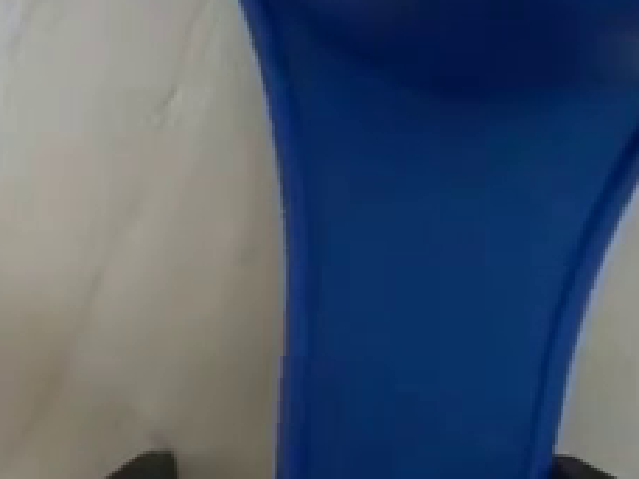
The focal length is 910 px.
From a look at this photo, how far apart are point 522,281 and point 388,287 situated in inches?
0.54

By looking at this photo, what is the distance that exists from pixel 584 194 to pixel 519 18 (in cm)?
3.0

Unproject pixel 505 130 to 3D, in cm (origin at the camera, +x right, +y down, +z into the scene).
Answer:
(1.8, -1.0, 9.0)

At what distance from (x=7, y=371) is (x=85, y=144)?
0.027m

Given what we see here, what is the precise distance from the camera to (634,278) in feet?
0.355

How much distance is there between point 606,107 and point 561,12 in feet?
0.089

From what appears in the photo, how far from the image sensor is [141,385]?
0.336 feet

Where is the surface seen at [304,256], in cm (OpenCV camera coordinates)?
(-0.2, 0.2, 9.1)

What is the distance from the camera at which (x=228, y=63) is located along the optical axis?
0.100m

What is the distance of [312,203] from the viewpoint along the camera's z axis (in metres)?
0.090

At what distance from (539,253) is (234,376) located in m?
0.037

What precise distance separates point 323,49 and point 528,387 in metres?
0.040

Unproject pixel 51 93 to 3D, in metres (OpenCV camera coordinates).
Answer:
(-0.029, -0.015, 0.098)

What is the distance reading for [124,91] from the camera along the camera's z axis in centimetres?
9.9

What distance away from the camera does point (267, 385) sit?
0.104 meters

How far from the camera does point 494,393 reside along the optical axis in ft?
0.308

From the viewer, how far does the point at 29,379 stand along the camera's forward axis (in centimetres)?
10.1

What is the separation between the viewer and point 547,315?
0.093 m
